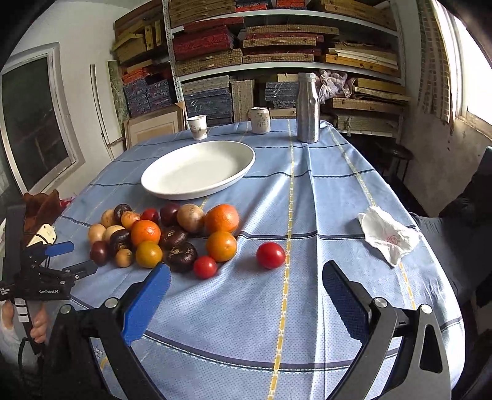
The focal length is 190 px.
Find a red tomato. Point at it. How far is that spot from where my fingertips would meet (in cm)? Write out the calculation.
Where the fingertips would meet: pixel (248, 262), depth ≈ 12.9 cm
Red tomato: pixel (270, 254), depth ≈ 20.2 cm
Forward = object depth - fingertip depth = 20.2 - 12.9 = 7.3 cm
Right of the fingertips ≈ 2.5 cm
Down from the fingertips ≈ 1.3 cm
Straight-line distance = √(forward² + right² + down²) = √(7.3² + 2.5² + 1.3²) = 7.8 cm
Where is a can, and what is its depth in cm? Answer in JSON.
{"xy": [258, 114], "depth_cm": 56.1}
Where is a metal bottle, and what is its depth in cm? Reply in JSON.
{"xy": [308, 103], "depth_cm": 44.4}
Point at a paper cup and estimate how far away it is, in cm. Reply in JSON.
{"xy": [197, 122], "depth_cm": 60.2}
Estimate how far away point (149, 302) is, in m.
0.078
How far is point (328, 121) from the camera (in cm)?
129.0
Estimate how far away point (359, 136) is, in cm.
128.8
